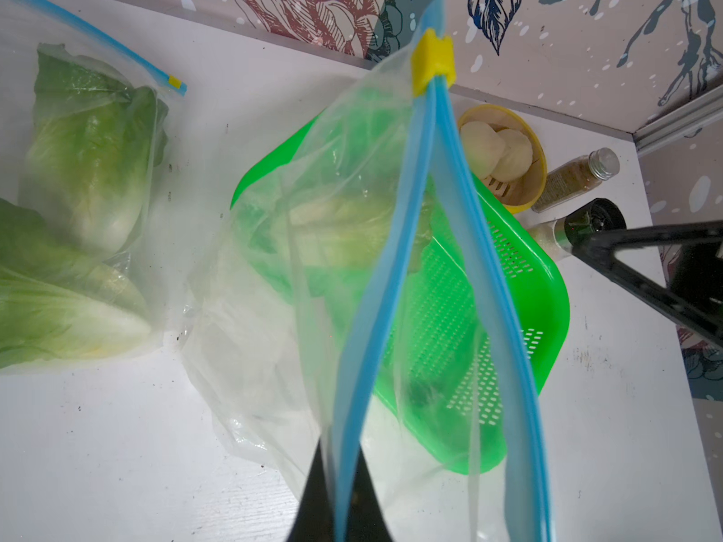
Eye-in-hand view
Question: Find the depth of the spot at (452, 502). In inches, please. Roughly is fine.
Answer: Approx. 16in

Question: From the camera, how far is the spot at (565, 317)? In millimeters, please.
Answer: Approx. 395mm

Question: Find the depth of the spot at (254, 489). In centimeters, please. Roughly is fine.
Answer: Approx. 32cm

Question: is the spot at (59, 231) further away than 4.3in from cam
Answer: Yes

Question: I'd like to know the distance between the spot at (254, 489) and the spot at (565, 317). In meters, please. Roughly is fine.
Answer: Approx. 0.41m

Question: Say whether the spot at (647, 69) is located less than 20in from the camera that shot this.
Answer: No

